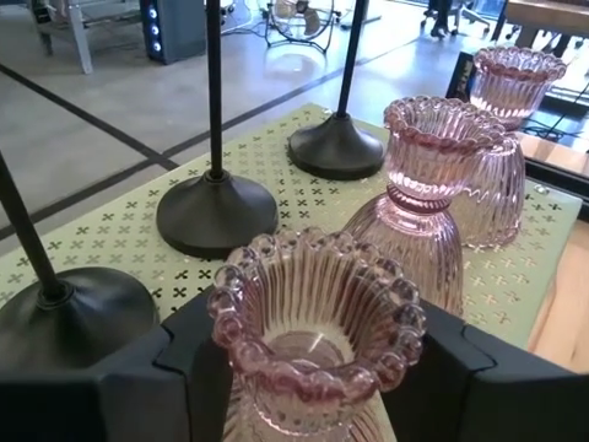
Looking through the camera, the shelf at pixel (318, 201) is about 24.9 centimeters away.
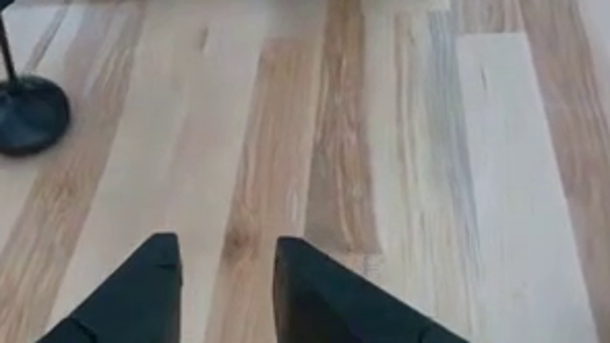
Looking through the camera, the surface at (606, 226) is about 35.9 centimeters away.
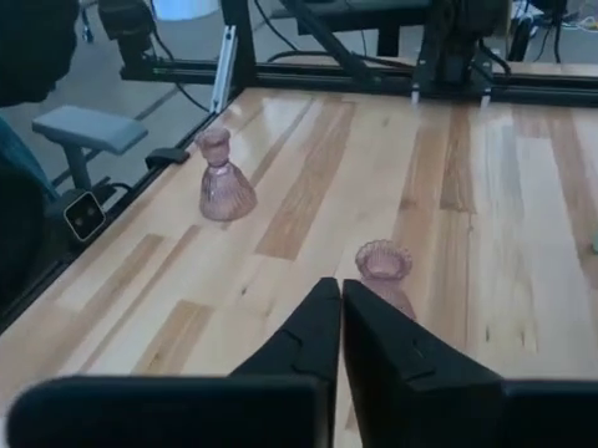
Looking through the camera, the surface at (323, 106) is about 65.1 centimeters away.
